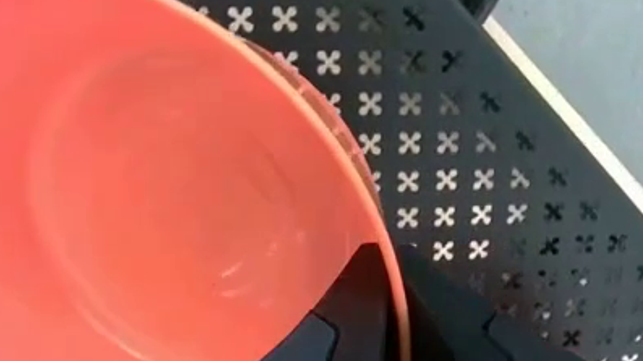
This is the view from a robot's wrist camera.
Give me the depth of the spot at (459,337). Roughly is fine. about 3 inches
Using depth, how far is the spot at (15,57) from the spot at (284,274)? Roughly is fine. about 3 inches
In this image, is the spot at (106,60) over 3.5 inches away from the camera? yes
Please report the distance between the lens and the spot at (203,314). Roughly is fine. about 6 inches
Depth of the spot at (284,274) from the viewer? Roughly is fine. about 5 inches
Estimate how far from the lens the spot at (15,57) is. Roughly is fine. about 5 inches
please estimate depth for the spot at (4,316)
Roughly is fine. about 5 inches
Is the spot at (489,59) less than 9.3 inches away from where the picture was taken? yes
